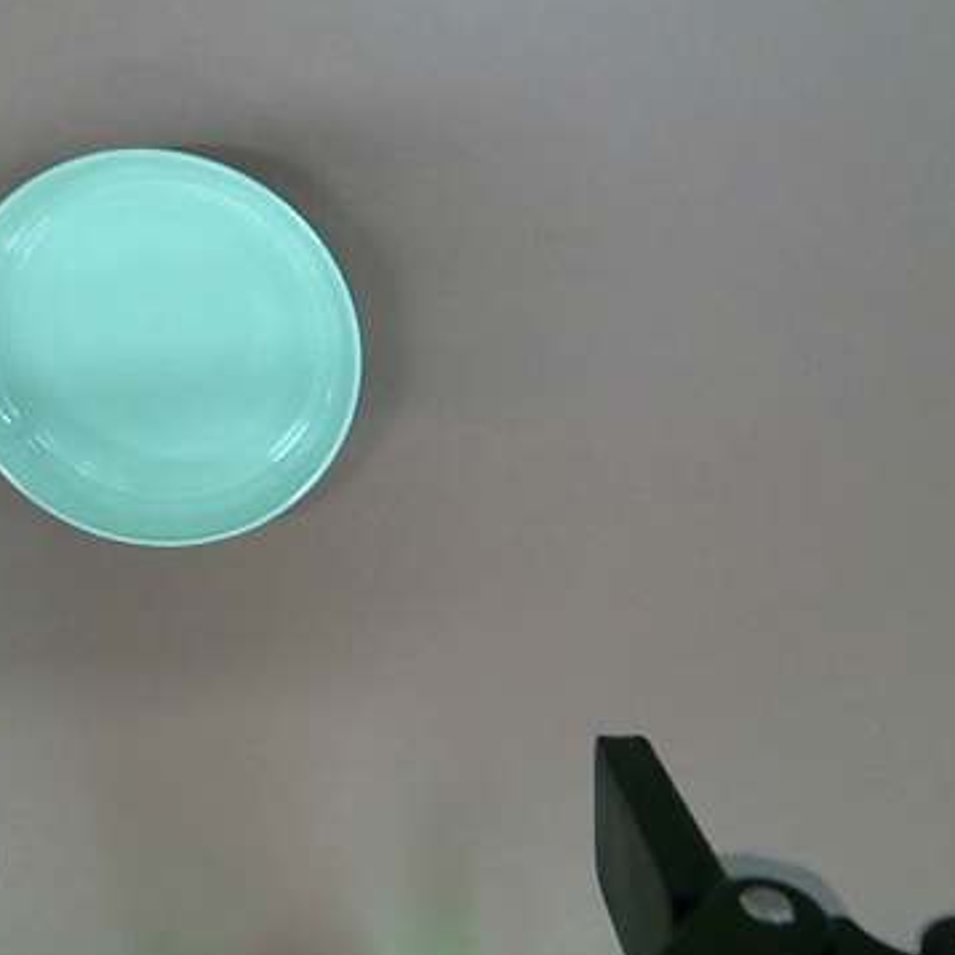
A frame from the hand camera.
1. Would the gripper have to move left or right to meet the mint green plate at (153, 324)?
Left.
2. the depth at the mint green plate at (153, 324)? Use mm.
510mm.
